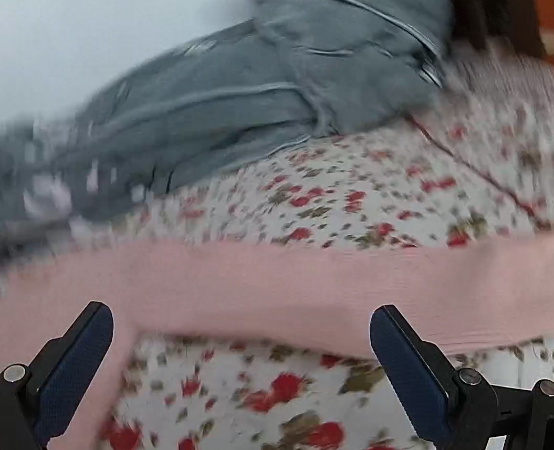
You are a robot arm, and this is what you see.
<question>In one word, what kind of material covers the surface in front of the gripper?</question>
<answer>Fabric</answer>
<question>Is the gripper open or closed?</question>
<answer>The gripper is open.</answer>
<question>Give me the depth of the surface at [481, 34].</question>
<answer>Somewhere near 45.8 cm.</answer>
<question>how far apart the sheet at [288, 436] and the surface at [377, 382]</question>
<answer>About 5.3 cm, straight-line.</answer>
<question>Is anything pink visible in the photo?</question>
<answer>Yes, there is.</answer>
